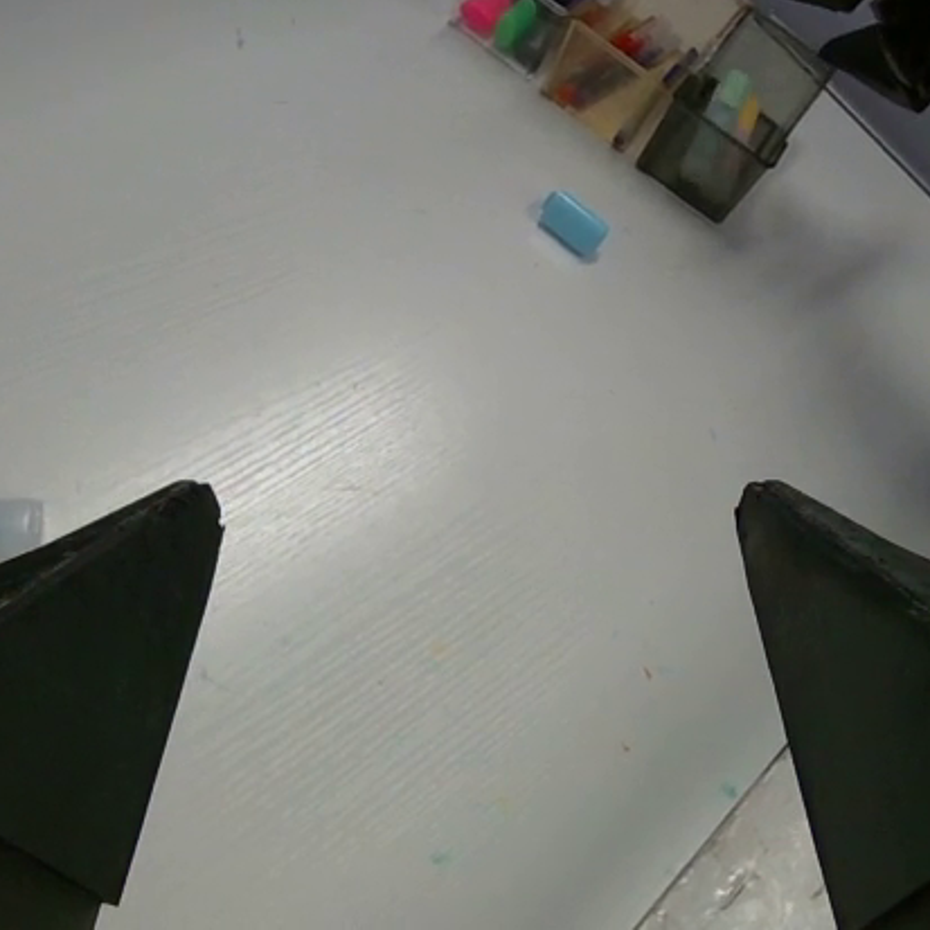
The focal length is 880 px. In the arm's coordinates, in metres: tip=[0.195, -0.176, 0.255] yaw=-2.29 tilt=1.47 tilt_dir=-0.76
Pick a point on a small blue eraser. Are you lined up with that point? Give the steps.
Small blue eraser: at (566, 219)
Going straight down, the gripper lands at: (284, 765)
Error right in the image ≈ 0.126 m
Error up in the image ≈ 0.316 m
Image right, in the arm's axes = (cos(yaw), sin(yaw)) = (cos(-2.29), sin(-2.29)) = (-0.659, -0.752)
Image up, in the arm's axes = (-sin(yaw), cos(yaw)) = (0.752, -0.659)
Move = error right × image right + error up × image up = 0.126 × (-0.659, -0.752) + 0.316 × (0.752, -0.659) = (0.155, -0.303) m
New position = tip + move = (0.195, -0.176) + (0.155, -0.303) = (0.350, -0.479) m
Length of the move = √(0.155² + (-0.303)²) = 0.340 m
Lined up (within 0.02 m)? 0.340 ≥ 0.02, so no
